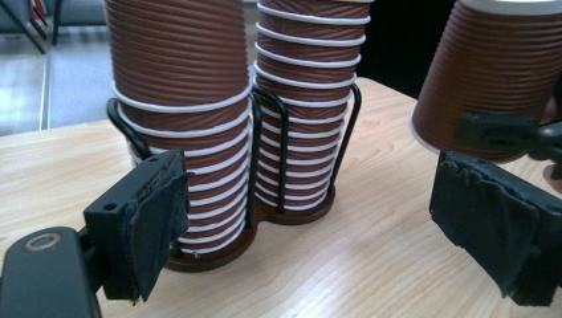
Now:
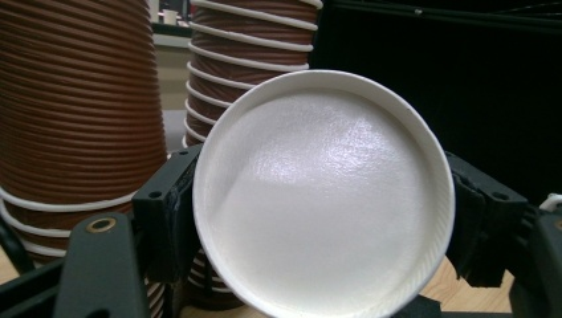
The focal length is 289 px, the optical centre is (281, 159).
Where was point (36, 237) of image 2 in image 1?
[154, 139]
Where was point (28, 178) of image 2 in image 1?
[147, 82]
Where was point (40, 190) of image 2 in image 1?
[157, 93]
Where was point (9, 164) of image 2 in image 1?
[131, 71]
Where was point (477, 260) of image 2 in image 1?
on the gripper
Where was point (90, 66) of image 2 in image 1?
out of view
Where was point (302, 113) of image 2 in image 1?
out of view
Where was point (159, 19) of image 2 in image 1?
out of view
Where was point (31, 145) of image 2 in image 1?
[148, 50]
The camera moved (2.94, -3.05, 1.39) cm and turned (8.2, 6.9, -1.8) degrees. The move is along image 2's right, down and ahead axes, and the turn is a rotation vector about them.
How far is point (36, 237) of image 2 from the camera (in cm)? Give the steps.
In image 1: (154, 139)
Lens distortion: small
Without the rotation = (154, 139) rotated by (-8.2, -6.9, 1.8) degrees = (110, 176)
Disparity in x = 110 − 36 = 74 px
Pixels from centre = 110 − 281 = -171 px
Depth = (focal length × move right − pixels from centre × move ahead) ÷ disparity = (289 × 2.94 − (-171) × 1.39) ÷ 74 = (849.66 − (-237.69)) ÷ 74 = 1087.35 ÷ 74 = 14.7 cm
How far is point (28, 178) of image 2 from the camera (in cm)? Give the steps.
In image 1: (147, 82)
Lens distortion: small
Without the rotation = (147, 82) rotated by (-8.2, -6.9, 1.8) degrees = (109, 117)
Disparity in x = 109 − 28 = 81 px
Pixels from centre = 109 − 281 = -172 px
Depth = (focal length × move right − pixels from centre × move ahead) ÷ disparity = (289 × 2.94 − (-172) × 1.39) ÷ 81 = (849.66 − (-239.08)) ÷ 81 = 1088.74 ÷ 81 = 13.4 cm
